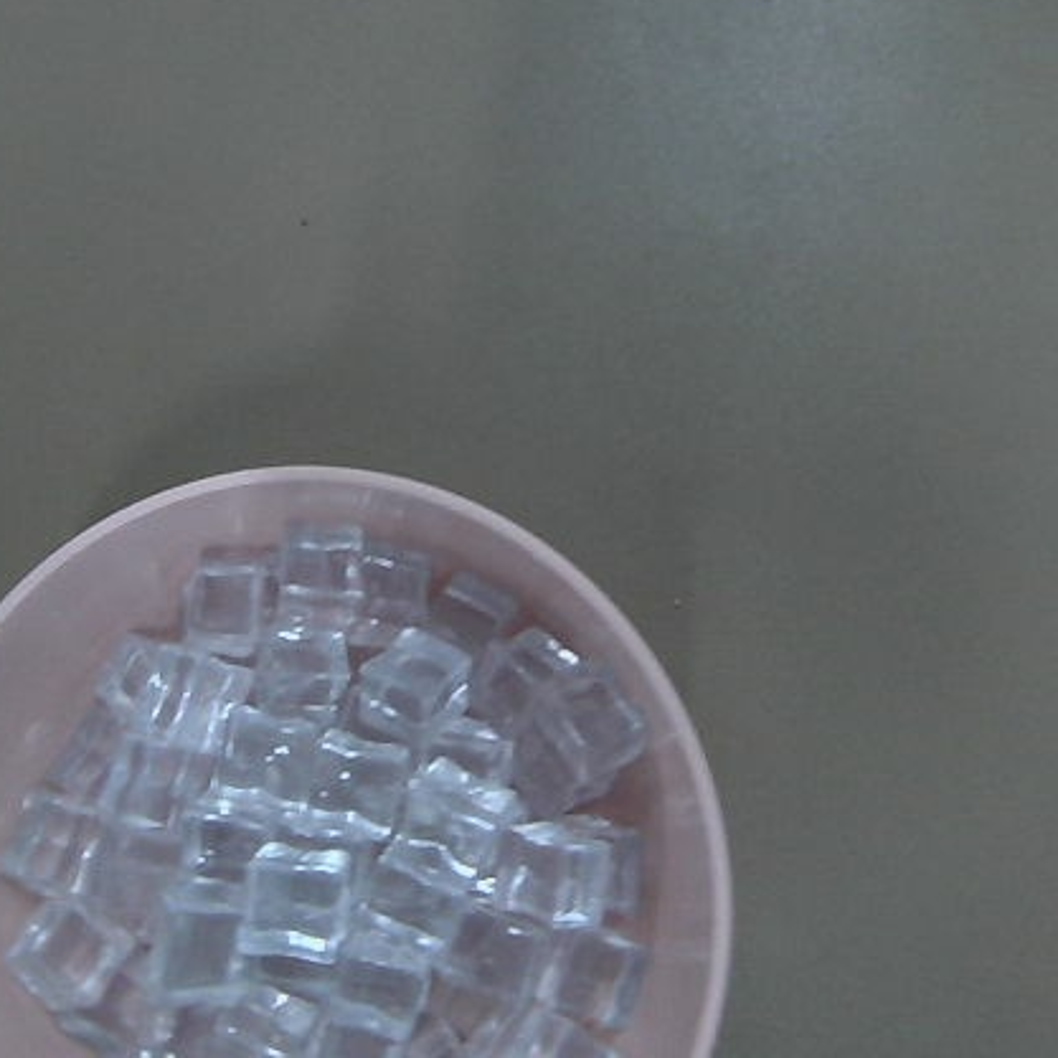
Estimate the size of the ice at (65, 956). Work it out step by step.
True size ≈ 2.7 cm
Edge pixels: (22, 930), (109, 983)
Size in pixels = √((109 - 22)² + (983 - 930)²) = 102 px
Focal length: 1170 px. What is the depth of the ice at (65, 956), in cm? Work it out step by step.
Distance from the camera = focal length × true size / size in pixels = 1170 × 2.7 / 102 = 31.0 cm
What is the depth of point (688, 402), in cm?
37.9
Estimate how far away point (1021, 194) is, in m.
0.379
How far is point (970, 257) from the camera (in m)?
0.378
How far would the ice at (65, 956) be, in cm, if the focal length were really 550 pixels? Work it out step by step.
Distance from the camera = focal length × true size / size in pixels = 550 × 2.7 / 102 = 14.6 cm
